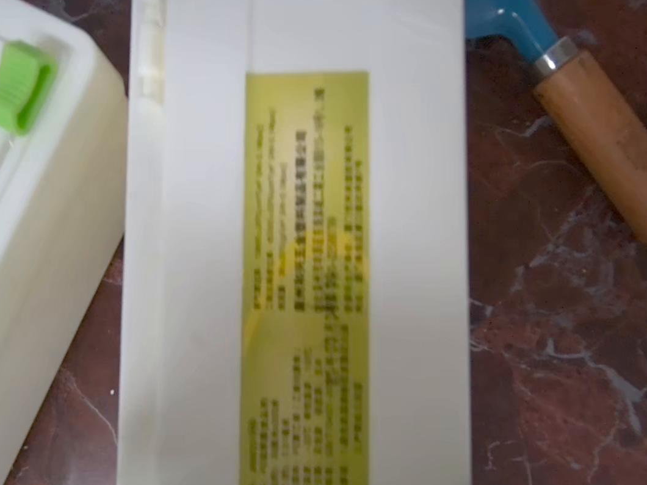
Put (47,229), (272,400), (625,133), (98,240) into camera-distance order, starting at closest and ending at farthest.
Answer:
(272,400), (47,229), (98,240), (625,133)

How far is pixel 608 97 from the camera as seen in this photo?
0.185 m

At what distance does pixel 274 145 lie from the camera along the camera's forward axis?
3.96 inches

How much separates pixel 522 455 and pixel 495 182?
11.3cm

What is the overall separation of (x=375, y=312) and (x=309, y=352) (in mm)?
18

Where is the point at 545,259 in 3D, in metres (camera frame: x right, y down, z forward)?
(0.097, 0.008, 0.199)

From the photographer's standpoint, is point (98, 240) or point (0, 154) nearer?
point (0, 154)

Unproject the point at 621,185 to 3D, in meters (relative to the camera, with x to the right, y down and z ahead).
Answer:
(0.119, -0.020, 0.188)

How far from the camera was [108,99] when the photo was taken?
0.125m

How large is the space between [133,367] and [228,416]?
0.083 feet

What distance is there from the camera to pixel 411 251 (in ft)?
0.332

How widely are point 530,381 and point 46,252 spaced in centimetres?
19.9

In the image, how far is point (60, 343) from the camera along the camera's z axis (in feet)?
0.525

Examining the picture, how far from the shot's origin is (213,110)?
0.100 m

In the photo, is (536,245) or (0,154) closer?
(0,154)

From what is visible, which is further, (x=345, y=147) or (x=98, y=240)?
(x=98, y=240)

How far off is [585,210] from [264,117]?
16.6cm

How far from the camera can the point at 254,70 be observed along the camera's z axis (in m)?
0.102

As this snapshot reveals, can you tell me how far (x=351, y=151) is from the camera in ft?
0.337

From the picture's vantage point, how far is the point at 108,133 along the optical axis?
13.3cm

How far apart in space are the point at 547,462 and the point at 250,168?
0.179m

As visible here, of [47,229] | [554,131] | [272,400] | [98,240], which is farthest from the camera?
[554,131]

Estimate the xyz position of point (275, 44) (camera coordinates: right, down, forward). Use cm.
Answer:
(-1.3, -4.5, 10.4)
